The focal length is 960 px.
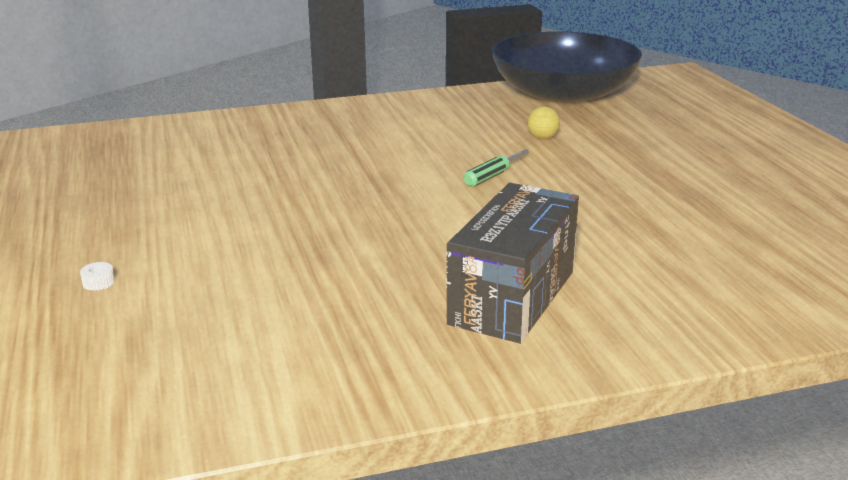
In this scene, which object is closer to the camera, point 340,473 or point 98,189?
point 340,473

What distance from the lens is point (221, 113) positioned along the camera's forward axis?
1.219 m

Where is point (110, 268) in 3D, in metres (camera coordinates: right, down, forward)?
(-0.271, 0.025, 0.827)

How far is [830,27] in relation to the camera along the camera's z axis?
156.88 inches

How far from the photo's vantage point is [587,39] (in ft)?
4.387

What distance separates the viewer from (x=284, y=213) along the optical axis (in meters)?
0.955

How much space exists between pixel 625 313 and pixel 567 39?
660 mm

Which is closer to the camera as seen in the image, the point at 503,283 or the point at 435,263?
the point at 503,283

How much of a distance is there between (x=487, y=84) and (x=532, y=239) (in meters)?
0.619

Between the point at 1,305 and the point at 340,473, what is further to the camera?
the point at 1,305

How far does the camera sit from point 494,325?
74.6cm

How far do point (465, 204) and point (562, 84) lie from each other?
295 millimetres

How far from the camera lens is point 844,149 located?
109.8 centimetres

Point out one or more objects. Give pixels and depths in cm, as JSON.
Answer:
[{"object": "gear", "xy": [97, 276], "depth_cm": 81.7}, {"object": "box", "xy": [511, 261], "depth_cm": 71.4}]

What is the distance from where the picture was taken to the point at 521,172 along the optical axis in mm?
1044

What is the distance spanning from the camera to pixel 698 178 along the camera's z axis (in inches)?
40.42

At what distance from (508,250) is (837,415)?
1635 millimetres

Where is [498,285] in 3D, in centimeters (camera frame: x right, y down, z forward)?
(5.7, 3.5, 72.9)
